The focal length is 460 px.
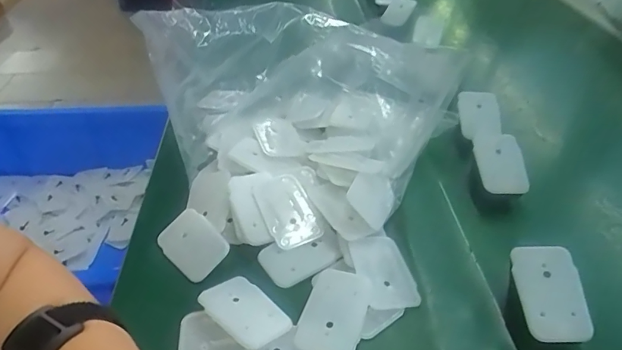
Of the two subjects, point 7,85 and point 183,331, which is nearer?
point 183,331

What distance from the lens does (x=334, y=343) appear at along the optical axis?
316 mm

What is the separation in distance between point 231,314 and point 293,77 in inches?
8.32

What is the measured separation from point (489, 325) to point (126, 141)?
69.3 cm

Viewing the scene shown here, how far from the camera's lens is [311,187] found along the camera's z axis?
41.9cm

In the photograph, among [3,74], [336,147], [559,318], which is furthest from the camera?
[3,74]

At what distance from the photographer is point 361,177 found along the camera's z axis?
41.4 cm

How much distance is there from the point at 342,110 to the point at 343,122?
0.045 feet

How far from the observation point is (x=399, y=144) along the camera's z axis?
455mm

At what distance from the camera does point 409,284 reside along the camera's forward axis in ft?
1.169

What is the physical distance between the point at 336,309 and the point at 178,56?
263mm

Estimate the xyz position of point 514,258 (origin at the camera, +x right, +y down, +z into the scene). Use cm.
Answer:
(14.9, 6.1, 33.9)

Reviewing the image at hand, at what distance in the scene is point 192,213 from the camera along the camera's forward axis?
1.362 ft

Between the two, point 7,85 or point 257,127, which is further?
point 7,85

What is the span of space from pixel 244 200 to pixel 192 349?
0.414 ft

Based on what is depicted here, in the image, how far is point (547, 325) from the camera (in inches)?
12.38

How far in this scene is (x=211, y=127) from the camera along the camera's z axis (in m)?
0.472

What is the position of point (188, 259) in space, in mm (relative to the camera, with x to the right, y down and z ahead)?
(-102, 71, 385)

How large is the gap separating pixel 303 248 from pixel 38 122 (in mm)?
667

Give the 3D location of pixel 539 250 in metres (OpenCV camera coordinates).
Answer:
(0.166, 0.055, 0.337)

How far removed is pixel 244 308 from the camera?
1.119 ft

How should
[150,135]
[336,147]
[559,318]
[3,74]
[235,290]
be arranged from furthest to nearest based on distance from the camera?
[3,74] > [150,135] > [336,147] > [235,290] > [559,318]

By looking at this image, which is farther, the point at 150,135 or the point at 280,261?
the point at 150,135
